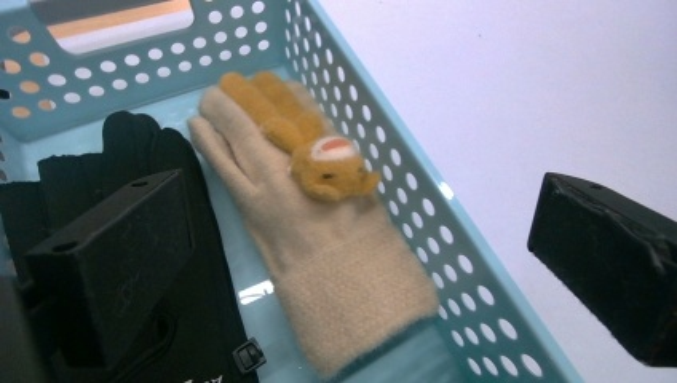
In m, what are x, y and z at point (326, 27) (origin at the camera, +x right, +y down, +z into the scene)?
(-0.007, -0.093, 0.195)

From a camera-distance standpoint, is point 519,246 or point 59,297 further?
point 519,246

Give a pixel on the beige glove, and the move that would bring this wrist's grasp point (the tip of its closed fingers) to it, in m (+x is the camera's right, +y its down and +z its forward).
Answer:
[320,246], offset (-0.014, 0.032, 0.068)

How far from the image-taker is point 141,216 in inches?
2.84

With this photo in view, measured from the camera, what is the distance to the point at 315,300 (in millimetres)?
167

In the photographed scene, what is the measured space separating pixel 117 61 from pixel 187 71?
4.3cm

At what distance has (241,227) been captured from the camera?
0.715 feet

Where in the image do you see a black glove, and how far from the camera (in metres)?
(136,160), 0.201 metres

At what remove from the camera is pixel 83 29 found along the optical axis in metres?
0.27

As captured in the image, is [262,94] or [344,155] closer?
[344,155]

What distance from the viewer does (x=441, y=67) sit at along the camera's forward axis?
0.30 meters

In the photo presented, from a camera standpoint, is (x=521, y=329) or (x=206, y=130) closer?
(x=521, y=329)

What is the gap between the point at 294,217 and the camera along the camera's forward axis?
0.587 ft

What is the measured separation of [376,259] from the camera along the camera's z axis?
176 mm

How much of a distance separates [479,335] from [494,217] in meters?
0.10

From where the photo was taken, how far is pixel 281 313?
19.8cm

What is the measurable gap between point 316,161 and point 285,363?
0.11 metres

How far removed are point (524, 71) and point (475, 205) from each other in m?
0.15

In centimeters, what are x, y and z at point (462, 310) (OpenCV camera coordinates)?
(6.0, 5.8, 16.8)
